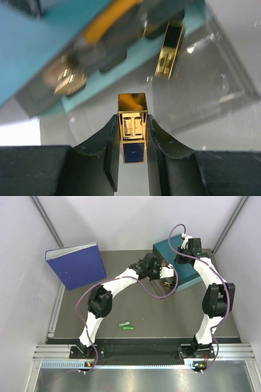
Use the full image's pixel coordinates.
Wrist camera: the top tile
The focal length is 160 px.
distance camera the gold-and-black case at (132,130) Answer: About 14 centimeters.
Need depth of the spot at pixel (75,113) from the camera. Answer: That's 35 centimeters.
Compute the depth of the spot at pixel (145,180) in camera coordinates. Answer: It's roughly 29 centimeters from the lens.
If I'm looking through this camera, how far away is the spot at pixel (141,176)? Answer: Somewhere near 29 centimeters.
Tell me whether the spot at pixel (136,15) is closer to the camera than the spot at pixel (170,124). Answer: Yes
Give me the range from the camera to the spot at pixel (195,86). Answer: Roughly 24 centimeters from the viewpoint.
